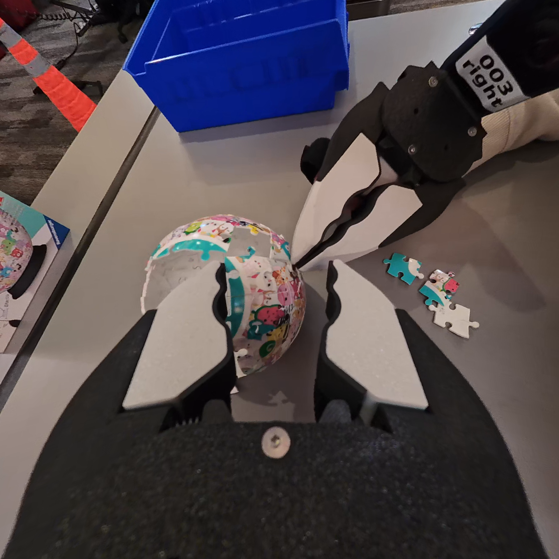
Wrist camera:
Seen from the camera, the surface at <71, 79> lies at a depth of 2084 millimeters.
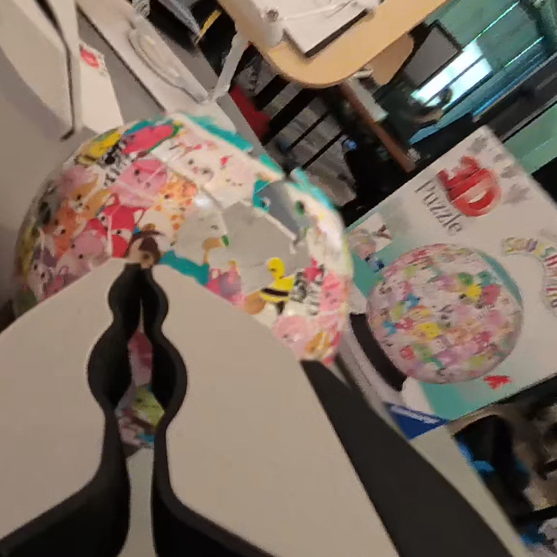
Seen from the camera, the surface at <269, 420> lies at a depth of 83 millimeters.
